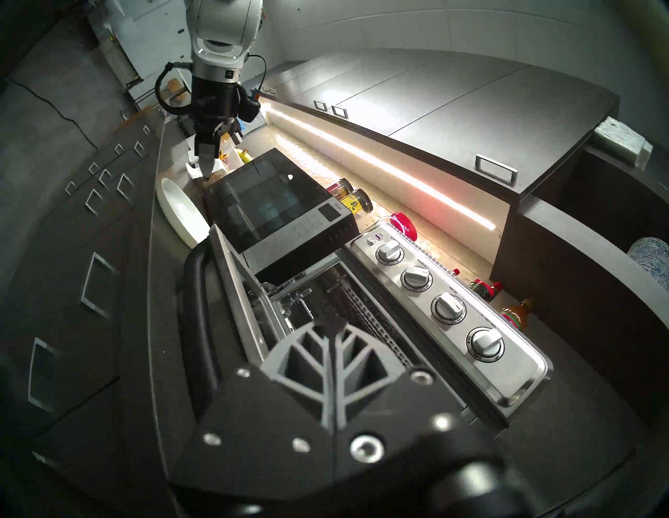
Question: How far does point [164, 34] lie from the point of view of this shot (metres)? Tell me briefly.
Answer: Looking through the camera, point [164, 34] is about 3.31 meters away.

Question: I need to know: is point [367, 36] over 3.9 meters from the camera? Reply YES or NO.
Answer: NO.

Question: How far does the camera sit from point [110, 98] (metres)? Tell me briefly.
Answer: Point [110, 98] is at a depth of 2.68 meters.

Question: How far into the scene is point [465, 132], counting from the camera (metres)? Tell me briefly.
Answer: The camera is separated from point [465, 132] by 0.70 meters.

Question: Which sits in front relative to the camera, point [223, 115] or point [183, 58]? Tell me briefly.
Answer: Measured from the camera, the closer of point [223, 115] and point [183, 58] is point [223, 115].

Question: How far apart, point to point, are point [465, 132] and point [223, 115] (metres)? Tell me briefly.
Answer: The distance separating point [465, 132] and point [223, 115] is roughly 0.66 meters.

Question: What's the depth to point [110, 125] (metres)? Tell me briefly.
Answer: Point [110, 125] is at a depth of 2.39 meters.

